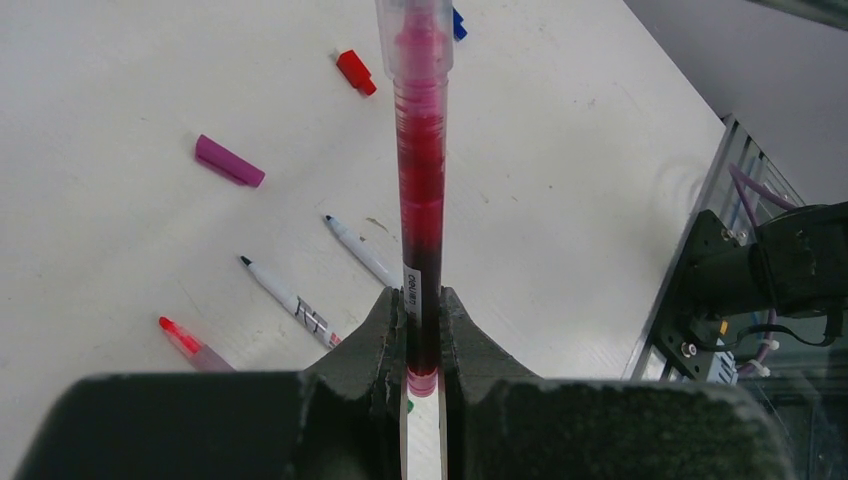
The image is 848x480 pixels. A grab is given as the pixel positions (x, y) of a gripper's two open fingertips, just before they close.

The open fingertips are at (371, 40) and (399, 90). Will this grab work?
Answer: No

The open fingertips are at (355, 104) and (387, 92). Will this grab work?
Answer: No

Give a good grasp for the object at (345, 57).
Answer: [[326, 56], [384, 95]]

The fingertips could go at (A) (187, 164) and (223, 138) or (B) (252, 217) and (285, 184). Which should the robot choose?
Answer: A

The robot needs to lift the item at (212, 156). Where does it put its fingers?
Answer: [[211, 187], [244, 146]]

